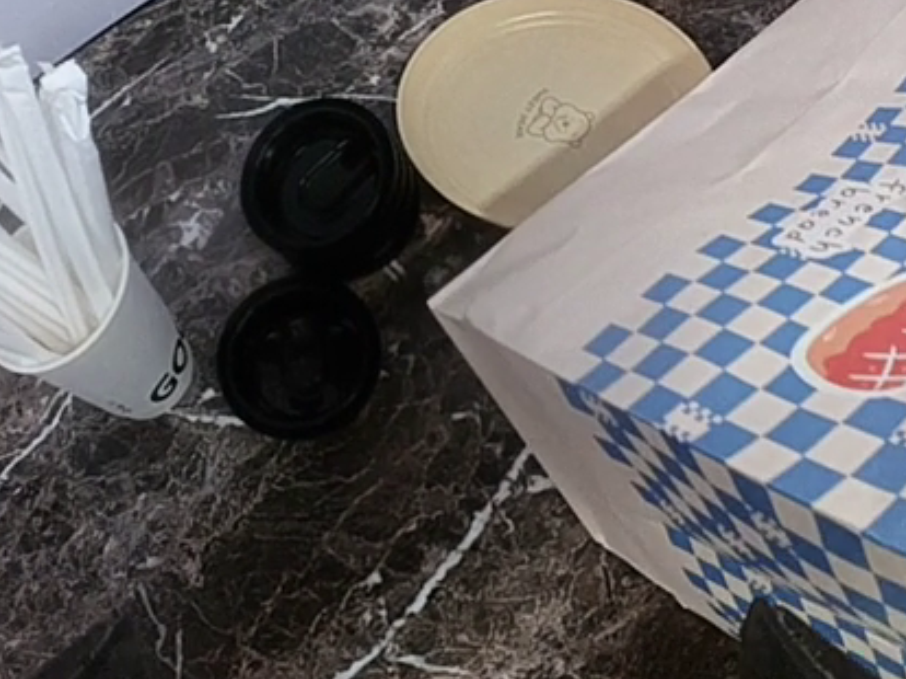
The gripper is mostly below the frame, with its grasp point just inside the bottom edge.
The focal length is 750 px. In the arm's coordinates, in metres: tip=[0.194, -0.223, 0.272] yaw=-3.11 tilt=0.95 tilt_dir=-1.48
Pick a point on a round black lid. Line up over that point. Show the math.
Round black lid: at (300, 342)
Where the gripper would land: (497, 664)
Offset right in the image ≈ -0.099 m
Offset up in the image ≈ 0.170 m
Image right, in the arm's axes = (cos(yaw), sin(yaw)) = (cos(-3.11), sin(-3.11)) = (-1.000, -0.032)
Image up, in the arm's axes = (-sin(yaw), cos(yaw)) = (0.032, -1.000)
Move = offset right * image right + offset up * image up = -0.099 * (-1.000, -0.032) + 0.170 * (0.032, -1.000) = (0.104, -0.167) m
Goal = tip + move = (0.194, -0.223) + (0.104, -0.167) = (0.298, -0.390) m
Length of the move = sqrt(0.104^2 + (-0.167)^2) = 0.197 m
Lined up before moving (within 0.02 m)? 0.197 >= 0.02, so no
